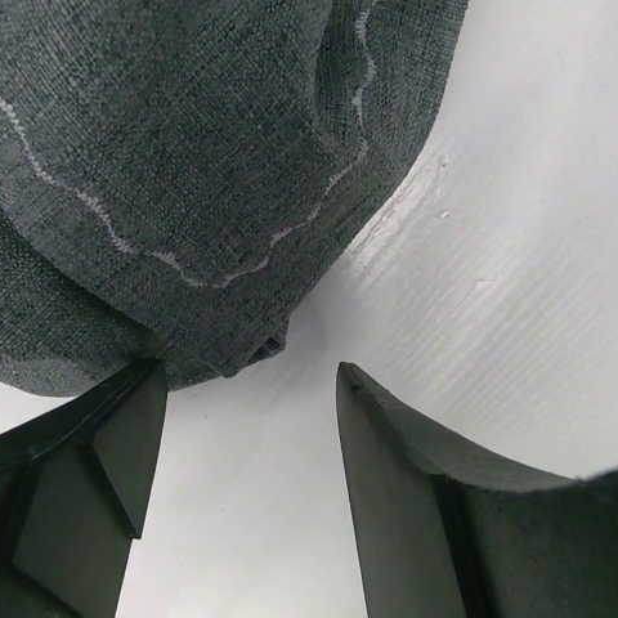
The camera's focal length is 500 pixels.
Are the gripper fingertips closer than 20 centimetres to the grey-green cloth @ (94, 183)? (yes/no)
Yes
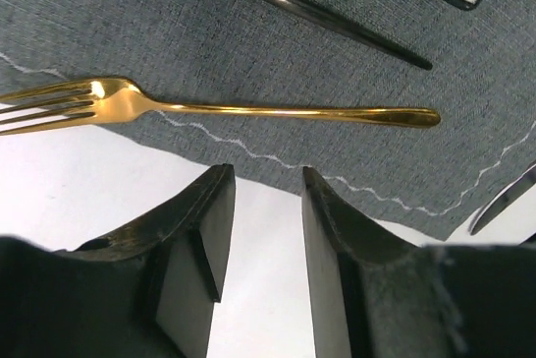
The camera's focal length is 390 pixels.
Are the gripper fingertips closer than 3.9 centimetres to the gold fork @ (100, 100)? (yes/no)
No
